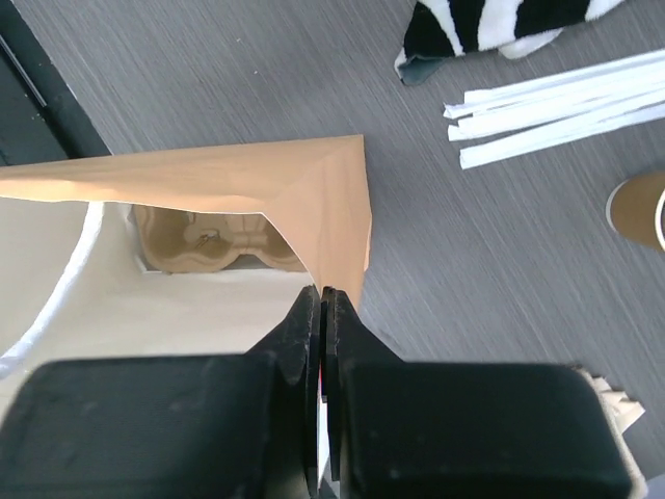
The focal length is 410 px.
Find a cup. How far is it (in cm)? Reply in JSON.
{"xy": [634, 210], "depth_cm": 35.2}
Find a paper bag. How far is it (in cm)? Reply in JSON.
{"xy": [121, 311], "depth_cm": 29.7}
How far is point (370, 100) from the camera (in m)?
0.399
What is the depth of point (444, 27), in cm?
35.9
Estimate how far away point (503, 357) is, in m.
0.435
